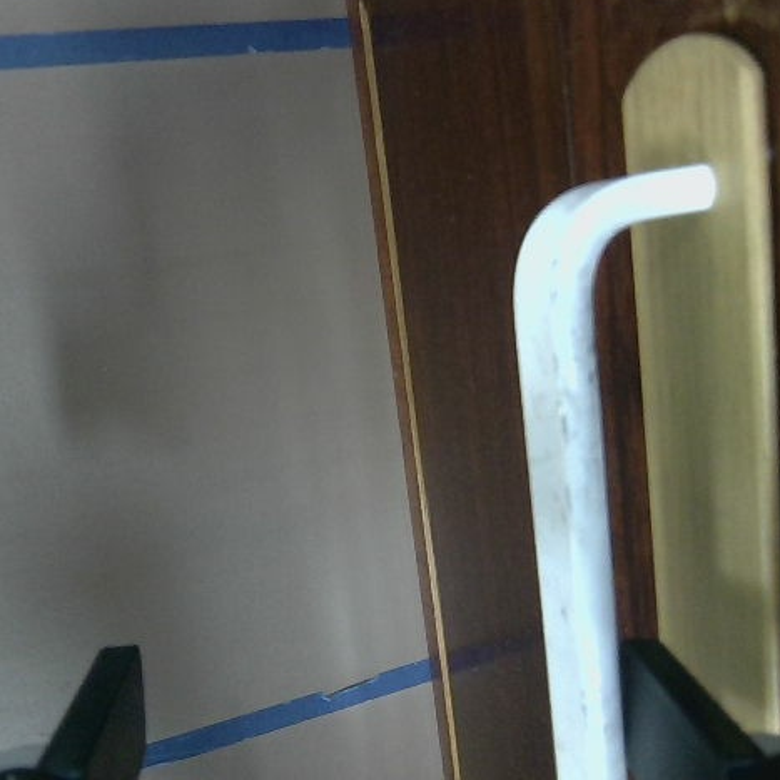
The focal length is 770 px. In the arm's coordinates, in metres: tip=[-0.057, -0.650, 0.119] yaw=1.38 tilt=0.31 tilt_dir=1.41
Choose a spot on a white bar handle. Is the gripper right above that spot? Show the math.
White bar handle: pixel (565, 244)
Going straight down, the gripper lands at: (244, 510)
Offset right in the image: about 0.020 m
Offset up in the image: about 0.082 m
Image right, in the arm's axes = (cos(yaw), sin(yaw)) = (cos(1.38), sin(1.38)) = (0.190, 0.982)
Image up, in the arm's axes = (-sin(yaw), cos(yaw)) = (-0.982, 0.190)
Move = offset right * image right + offset up * image up = 0.020 * (0.190, 0.982) + 0.082 * (-0.982, 0.190) = (-0.077, 0.035) m
Target = tip + move = (-0.057, -0.650) + (-0.077, 0.035) = (-0.134, -0.615) m
Length of the move = sqrt((-0.077)^2 + 0.035^2) = 0.085 m
Lined up (within 0.02 m)? 0.085 >= 0.02, so no
